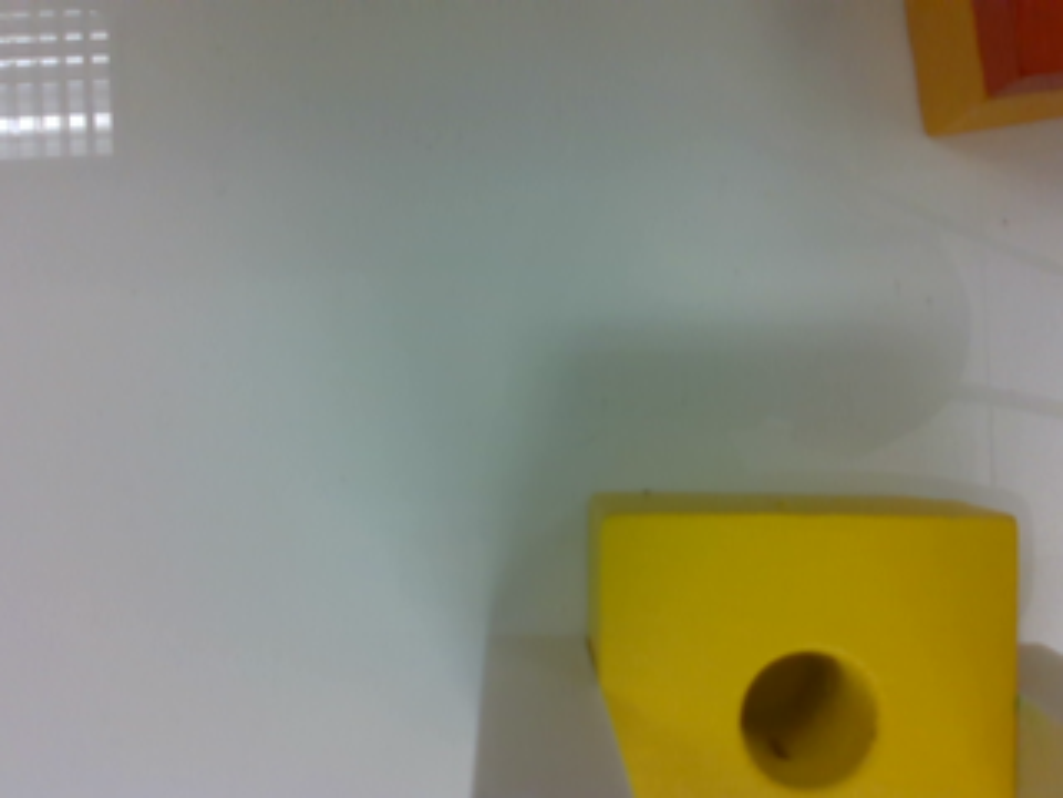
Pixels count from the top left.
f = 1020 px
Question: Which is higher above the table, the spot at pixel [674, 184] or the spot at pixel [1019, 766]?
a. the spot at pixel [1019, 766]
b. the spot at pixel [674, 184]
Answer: a.

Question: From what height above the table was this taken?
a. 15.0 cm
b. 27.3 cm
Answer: a.

